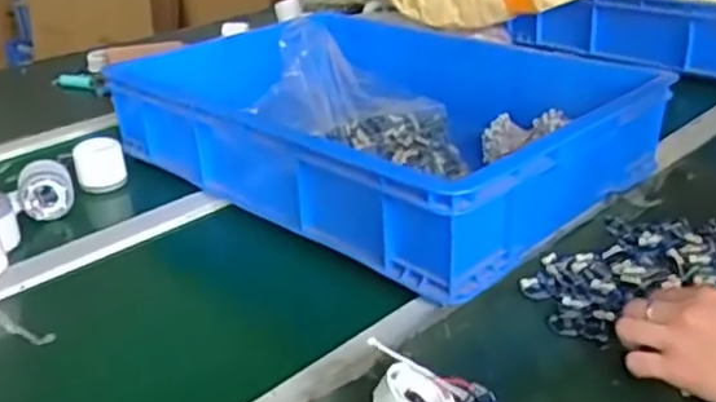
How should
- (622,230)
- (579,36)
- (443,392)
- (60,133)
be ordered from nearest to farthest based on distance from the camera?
(443,392)
(622,230)
(60,133)
(579,36)

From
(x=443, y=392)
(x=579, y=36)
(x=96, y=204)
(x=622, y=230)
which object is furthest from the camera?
(x=579, y=36)

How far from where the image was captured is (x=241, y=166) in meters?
0.826

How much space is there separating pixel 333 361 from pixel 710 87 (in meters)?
0.929

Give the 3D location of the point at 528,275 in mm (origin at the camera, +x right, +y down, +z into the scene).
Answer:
(159, 70, 680)

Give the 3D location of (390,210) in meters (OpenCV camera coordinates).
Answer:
(0.029, 0.008, 0.651)

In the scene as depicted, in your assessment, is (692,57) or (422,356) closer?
(422,356)

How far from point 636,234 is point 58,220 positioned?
0.645 m

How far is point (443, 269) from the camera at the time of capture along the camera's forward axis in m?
0.637

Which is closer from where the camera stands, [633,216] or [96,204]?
[633,216]

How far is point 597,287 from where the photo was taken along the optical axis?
25.61 inches

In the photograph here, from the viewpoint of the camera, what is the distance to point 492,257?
67.9 centimetres

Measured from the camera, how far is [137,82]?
36.01 inches

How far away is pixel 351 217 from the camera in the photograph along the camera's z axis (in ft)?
2.300

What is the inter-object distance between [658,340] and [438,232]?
7.48 inches

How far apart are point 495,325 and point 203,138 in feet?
1.357

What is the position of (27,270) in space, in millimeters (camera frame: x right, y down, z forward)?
(-332, 70, 729)

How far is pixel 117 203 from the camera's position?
0.930 metres

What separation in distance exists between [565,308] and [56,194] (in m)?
0.575

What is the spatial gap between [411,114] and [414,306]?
336 mm

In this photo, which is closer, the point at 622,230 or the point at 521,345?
the point at 521,345

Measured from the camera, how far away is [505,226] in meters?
0.673

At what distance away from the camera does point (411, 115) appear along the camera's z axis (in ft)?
2.991
